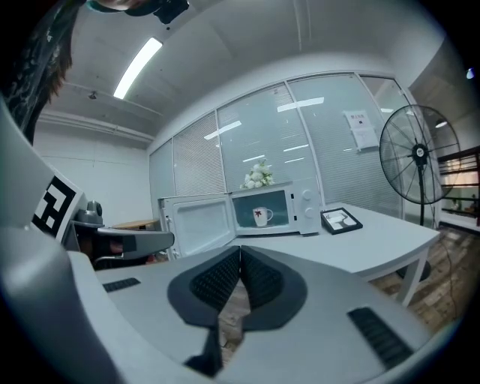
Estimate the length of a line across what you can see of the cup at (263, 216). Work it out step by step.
True size ≈ 10.1 cm
Endpoints: (263, 207), (263, 226)
Size in pixels = 226 - 207 = 19 px
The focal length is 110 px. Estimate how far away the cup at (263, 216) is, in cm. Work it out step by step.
Distance = focal length × true size / size in pixels = 110 × 10.1 / 19 = 58.5 cm
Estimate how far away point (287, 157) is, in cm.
113.7
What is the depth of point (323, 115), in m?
0.952
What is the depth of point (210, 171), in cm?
155.8
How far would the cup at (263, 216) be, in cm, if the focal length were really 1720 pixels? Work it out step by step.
Distance = focal length × true size / size in pixels = 1720 × 10.1 / 19 = 914.3 cm
